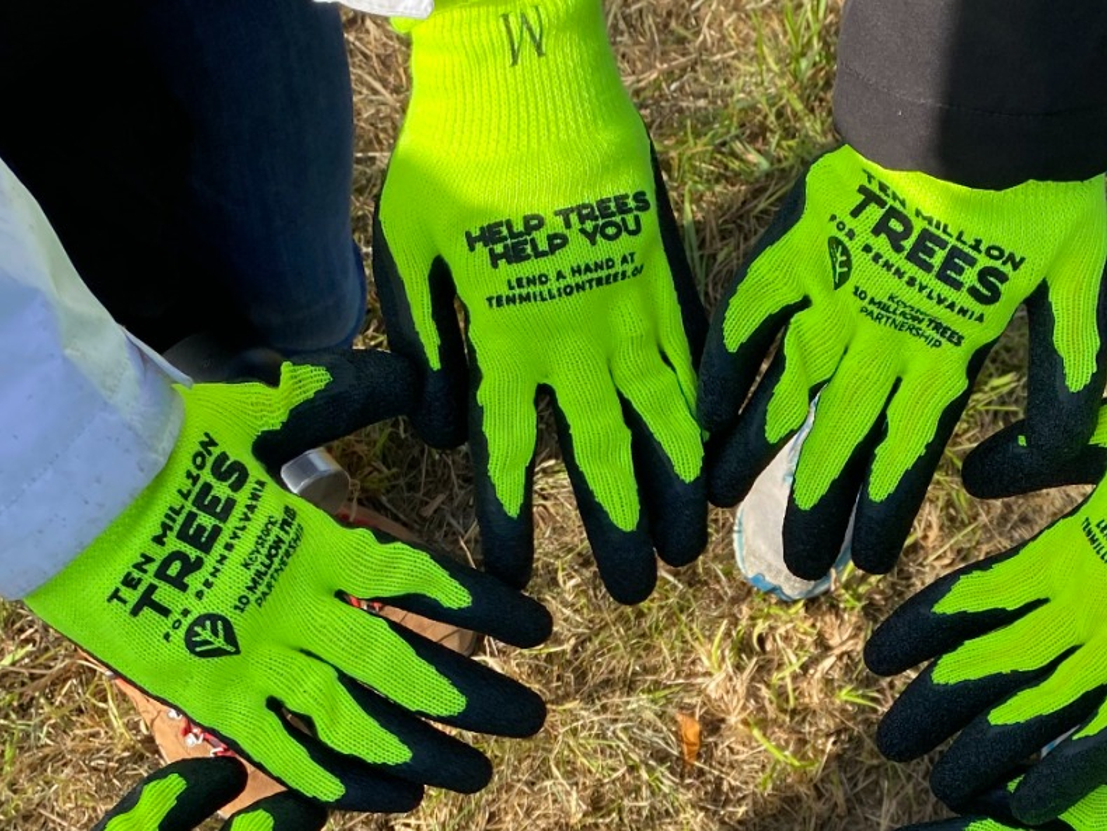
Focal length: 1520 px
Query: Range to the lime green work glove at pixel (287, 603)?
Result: 699 millimeters
